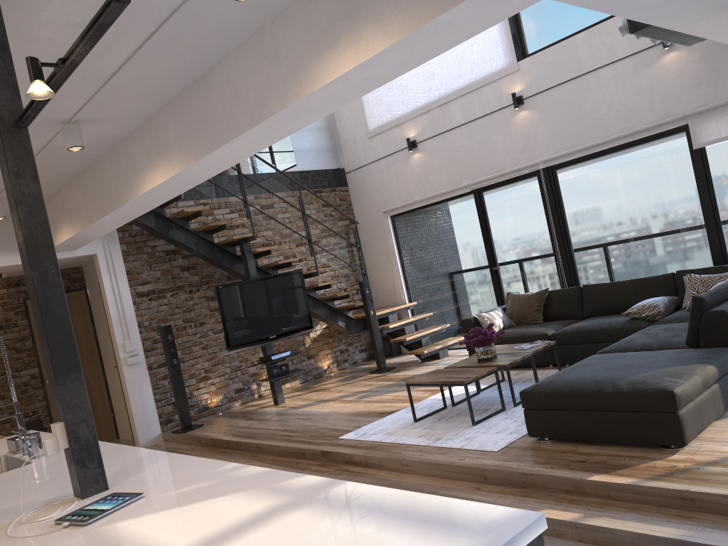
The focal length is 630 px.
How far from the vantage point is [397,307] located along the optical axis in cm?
879

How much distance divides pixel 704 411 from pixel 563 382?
789mm

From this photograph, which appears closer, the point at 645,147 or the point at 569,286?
the point at 645,147

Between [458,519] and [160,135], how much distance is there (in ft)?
11.8

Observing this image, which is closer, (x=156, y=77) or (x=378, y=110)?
(x=156, y=77)

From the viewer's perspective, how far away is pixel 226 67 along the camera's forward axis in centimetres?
357

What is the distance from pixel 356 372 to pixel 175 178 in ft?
15.8

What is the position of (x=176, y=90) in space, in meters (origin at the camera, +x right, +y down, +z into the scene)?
(-1.17, -1.20, 3.93)

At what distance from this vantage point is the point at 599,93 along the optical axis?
662 cm

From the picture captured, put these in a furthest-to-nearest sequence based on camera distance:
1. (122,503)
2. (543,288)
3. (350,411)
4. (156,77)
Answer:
(543,288), (350,411), (156,77), (122,503)

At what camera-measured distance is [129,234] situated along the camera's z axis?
7342mm

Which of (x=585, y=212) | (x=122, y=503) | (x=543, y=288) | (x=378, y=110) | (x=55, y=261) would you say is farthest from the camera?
(x=378, y=110)

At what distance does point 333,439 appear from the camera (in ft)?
17.3

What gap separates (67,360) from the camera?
237 cm

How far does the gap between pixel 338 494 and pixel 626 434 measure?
2403mm

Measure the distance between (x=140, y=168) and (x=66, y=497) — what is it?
2769mm

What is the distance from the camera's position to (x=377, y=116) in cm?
900

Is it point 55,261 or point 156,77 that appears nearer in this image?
point 55,261

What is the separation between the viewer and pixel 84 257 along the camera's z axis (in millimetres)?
7204

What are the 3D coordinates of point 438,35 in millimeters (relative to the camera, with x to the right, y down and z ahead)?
(314, -1045, 2669)

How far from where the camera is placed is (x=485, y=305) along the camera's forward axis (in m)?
8.26

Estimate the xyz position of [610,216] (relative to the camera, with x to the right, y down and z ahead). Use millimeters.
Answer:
(2677, -720, 6851)

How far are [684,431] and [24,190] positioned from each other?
3.35 m
